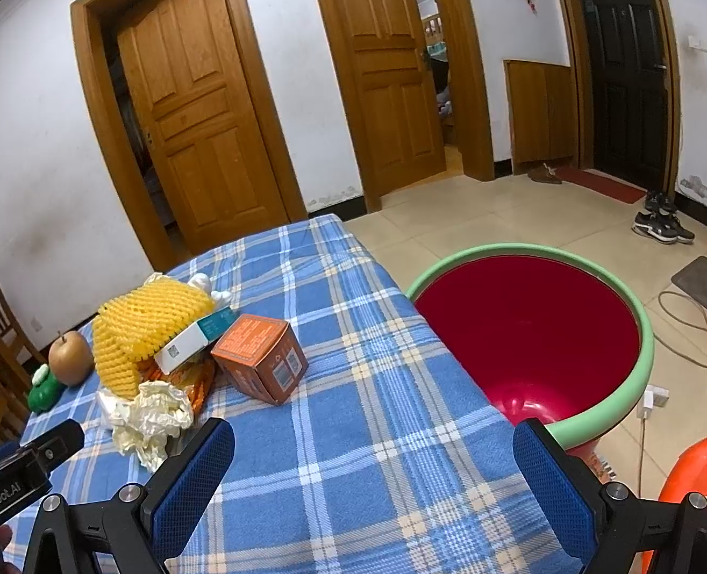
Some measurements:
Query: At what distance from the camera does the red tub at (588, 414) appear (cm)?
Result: The depth of the red tub at (588, 414) is 15.6 centimeters.
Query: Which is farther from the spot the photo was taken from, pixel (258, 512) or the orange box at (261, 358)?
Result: Of pixel (258, 512) and the orange box at (261, 358), the more remote from the camera is the orange box at (261, 358).
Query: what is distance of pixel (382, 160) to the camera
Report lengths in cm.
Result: The depth of pixel (382, 160) is 216.2 centimeters.
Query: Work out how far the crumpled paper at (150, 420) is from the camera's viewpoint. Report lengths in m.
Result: The depth of the crumpled paper at (150, 420) is 0.188 meters.
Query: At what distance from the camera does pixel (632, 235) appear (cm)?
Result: The camera is separated from pixel (632, 235) by 122.8 centimeters.
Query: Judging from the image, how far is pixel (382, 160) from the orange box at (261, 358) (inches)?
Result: The distance from pixel (382, 160) to the orange box at (261, 358) is 85.7 inches.
